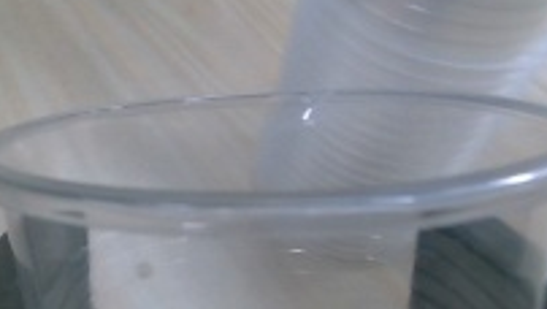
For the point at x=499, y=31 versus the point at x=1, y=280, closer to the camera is the point at x=1, y=280.
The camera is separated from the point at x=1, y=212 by 20.1 centimeters.
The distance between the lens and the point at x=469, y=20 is 14.9 centimeters.
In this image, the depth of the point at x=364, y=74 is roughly 16.0 centimeters.
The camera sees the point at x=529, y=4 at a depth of 15.0 centimeters.
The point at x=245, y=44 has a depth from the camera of 29.0 centimeters.
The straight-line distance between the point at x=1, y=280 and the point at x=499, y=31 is 12.7 centimeters.
